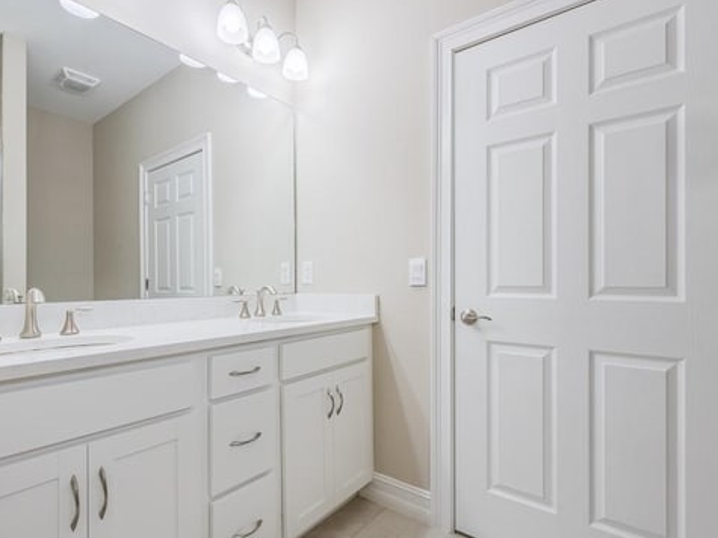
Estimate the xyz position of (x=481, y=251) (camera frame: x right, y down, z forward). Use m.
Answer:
(0.46, -0.06, 1.63)

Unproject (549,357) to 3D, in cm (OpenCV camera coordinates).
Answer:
(66, 31, 150)

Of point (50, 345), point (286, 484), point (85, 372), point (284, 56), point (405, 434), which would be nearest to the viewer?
point (85, 372)

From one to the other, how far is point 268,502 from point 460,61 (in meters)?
1.77

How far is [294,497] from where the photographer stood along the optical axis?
56.6 inches

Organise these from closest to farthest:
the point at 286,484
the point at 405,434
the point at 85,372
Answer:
the point at 85,372, the point at 286,484, the point at 405,434

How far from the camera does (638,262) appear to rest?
4.44 feet

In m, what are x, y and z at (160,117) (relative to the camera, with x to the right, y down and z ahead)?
(-0.81, -0.61, 1.68)

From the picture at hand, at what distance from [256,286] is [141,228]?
0.61 meters

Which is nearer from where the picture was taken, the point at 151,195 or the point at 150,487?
the point at 150,487

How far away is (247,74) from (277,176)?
49cm

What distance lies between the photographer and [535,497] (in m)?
1.51

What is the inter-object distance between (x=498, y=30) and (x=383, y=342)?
1.31 meters

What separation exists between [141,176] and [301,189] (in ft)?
2.67

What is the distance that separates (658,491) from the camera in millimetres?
1304

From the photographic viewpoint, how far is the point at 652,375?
1323 mm

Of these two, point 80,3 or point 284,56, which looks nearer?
point 80,3

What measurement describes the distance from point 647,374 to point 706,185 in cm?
57

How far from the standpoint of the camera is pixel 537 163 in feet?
5.00

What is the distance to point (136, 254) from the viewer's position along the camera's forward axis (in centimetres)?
158

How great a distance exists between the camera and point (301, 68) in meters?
2.11

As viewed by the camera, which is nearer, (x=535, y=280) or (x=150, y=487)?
(x=150, y=487)

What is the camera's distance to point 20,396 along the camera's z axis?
0.81 meters
